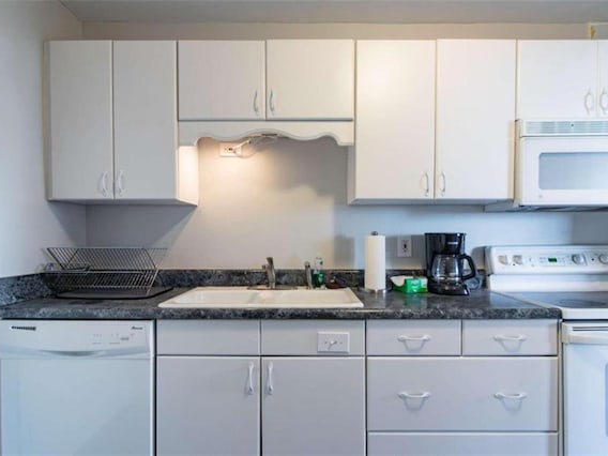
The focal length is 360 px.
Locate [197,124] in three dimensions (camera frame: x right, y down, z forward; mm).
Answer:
(-510, -494, 1692)

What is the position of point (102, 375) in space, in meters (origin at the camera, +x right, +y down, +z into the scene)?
(-0.81, 0.59, 1.41)

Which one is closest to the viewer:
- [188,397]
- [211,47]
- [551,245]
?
[188,397]

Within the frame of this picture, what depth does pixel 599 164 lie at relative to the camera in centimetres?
169

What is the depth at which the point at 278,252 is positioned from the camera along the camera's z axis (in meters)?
2.02

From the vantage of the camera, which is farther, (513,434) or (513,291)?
(513,291)

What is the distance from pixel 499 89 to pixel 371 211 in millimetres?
847

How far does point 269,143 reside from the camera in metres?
2.01

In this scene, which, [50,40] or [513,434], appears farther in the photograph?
[50,40]

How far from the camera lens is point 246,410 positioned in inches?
56.1

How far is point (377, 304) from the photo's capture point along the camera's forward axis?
60.6 inches

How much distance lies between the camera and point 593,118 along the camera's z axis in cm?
169

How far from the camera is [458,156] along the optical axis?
171cm

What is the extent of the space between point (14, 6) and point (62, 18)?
342 mm

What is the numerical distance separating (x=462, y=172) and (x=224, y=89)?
1.21 meters

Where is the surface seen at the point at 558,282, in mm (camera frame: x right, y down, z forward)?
(1377, 293, 1942)

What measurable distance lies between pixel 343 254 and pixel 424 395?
2.76 ft

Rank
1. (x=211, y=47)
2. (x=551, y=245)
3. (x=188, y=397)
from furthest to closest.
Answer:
(x=551, y=245) → (x=211, y=47) → (x=188, y=397)

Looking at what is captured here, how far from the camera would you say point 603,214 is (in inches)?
80.3

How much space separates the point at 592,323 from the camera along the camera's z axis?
143 cm

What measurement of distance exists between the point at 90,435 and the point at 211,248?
3.25ft

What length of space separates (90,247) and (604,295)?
2668mm

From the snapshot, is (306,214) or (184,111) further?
(306,214)
